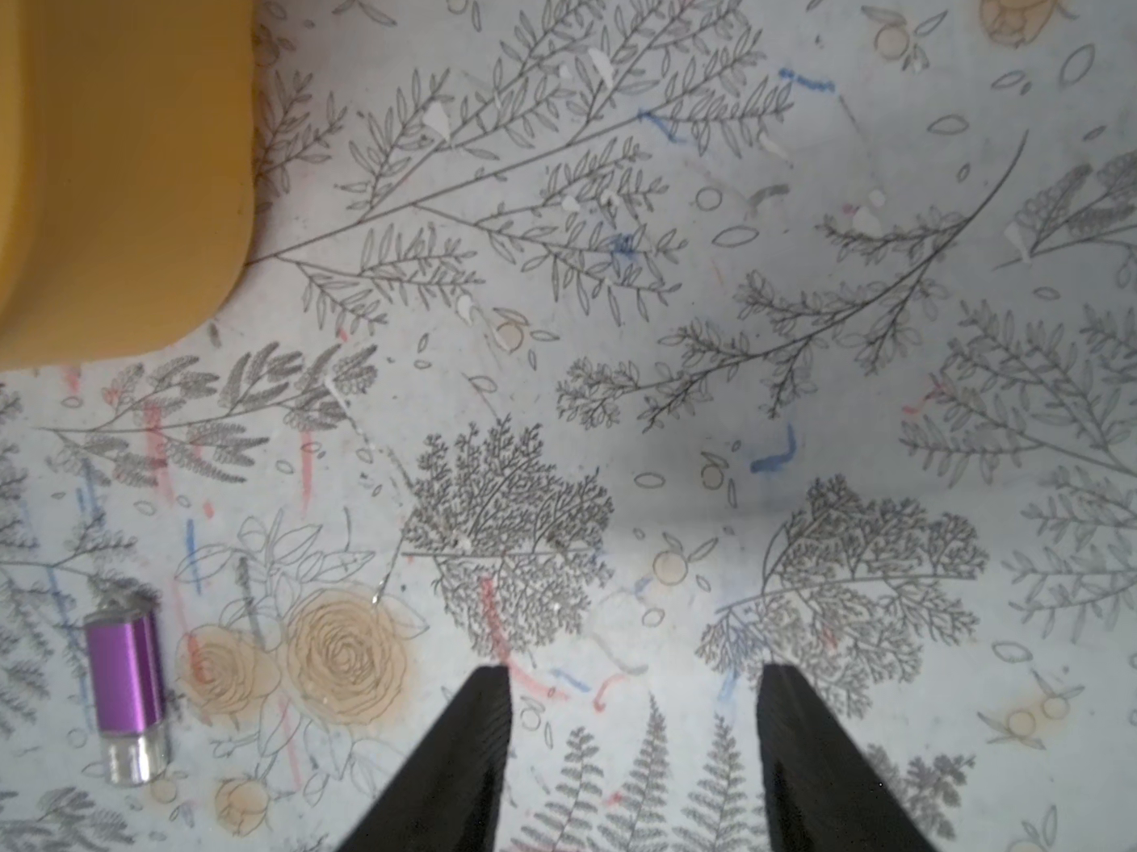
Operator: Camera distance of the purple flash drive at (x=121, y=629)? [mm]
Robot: The camera is 157 millimetres from the purple flash drive at (x=121, y=629).
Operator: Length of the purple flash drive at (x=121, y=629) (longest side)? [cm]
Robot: Probably 5.0 centimetres.
